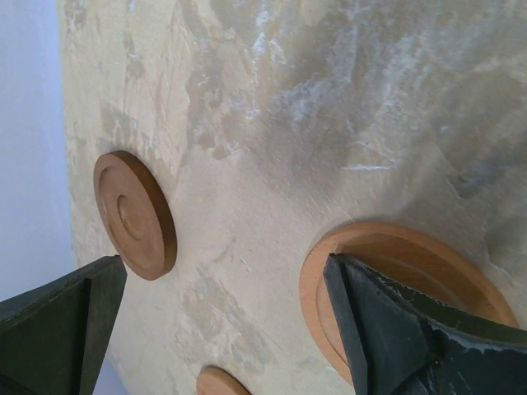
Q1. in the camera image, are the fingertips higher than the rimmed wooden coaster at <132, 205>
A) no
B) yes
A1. A

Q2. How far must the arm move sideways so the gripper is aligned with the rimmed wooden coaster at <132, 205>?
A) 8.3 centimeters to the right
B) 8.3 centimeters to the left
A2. B

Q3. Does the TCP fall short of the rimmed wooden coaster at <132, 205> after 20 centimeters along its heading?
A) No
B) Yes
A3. A

